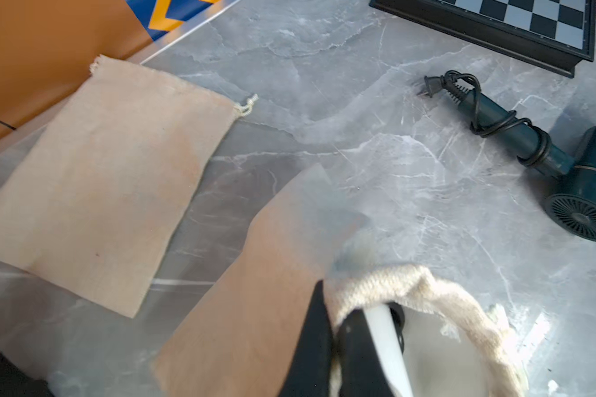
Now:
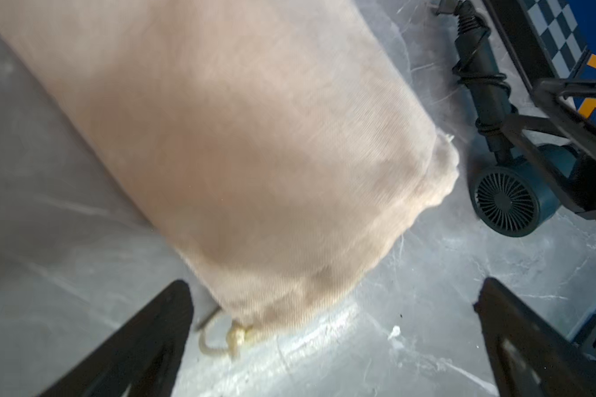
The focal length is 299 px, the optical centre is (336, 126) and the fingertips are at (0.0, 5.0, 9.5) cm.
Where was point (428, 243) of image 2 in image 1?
[538, 290]
